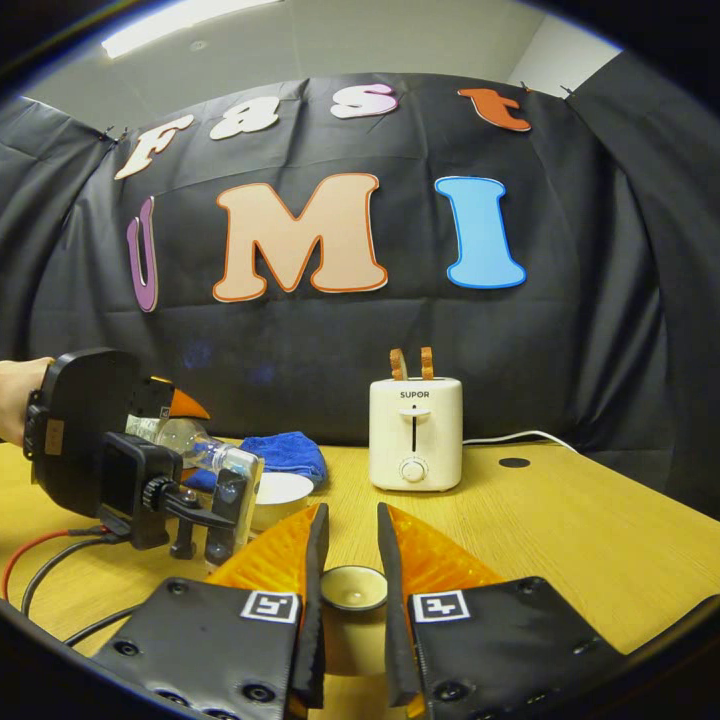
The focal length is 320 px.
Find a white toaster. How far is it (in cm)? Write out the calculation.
Location: (416, 406)
Edge pixels: (369, 434), (461, 434)
Apparent size = 461 - 369 = 92 px
Real size: about 12.6 cm
Depth = focal length * real size / apparent size = 320 * 12.6 / 92 = 43.8 cm
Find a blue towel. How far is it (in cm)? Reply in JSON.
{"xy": [287, 451], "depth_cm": 50.3}
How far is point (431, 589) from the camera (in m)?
0.070
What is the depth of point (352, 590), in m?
0.092
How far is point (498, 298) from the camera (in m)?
0.592
